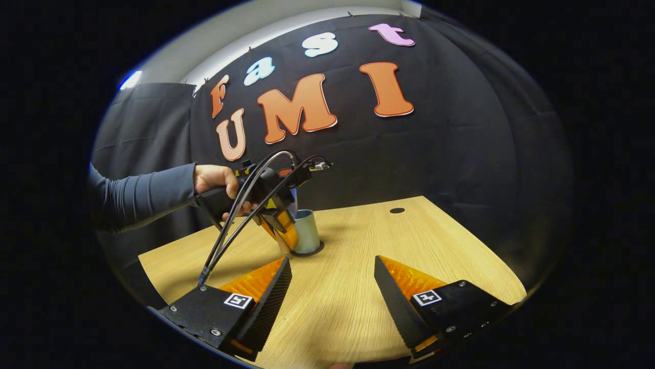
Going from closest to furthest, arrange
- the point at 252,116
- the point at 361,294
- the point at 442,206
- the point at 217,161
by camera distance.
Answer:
1. the point at 361,294
2. the point at 442,206
3. the point at 252,116
4. the point at 217,161

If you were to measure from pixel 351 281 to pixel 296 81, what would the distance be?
0.838 meters

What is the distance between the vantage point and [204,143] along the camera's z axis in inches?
34.65

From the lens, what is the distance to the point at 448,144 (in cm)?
49.5

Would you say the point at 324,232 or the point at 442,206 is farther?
the point at 442,206

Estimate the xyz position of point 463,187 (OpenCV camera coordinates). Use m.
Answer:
(0.560, -0.011, 0.521)

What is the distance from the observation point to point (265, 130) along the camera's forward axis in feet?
2.330

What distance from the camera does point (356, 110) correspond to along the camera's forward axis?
0.567 m

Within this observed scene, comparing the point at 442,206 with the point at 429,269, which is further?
the point at 442,206

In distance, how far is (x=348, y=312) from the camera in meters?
0.165

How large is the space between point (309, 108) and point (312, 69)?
0.236 metres

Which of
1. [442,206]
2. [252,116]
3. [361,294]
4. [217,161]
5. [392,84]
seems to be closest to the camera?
[361,294]

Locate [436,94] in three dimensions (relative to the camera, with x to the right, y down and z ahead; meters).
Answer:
(0.423, -0.425, 0.438)

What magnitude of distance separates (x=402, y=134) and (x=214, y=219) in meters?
0.639

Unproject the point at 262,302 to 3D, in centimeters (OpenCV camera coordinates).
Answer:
(-4.2, 7.9, 7.3)

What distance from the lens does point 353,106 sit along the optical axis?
0.564m

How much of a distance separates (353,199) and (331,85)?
56.1 cm

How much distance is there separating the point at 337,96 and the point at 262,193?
54.0cm

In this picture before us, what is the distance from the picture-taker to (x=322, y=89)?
57.0 centimetres

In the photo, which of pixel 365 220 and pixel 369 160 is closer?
pixel 365 220

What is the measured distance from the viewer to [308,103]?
1.991ft

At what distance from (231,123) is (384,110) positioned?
2.690ft

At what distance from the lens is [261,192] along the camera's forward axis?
0.915ft
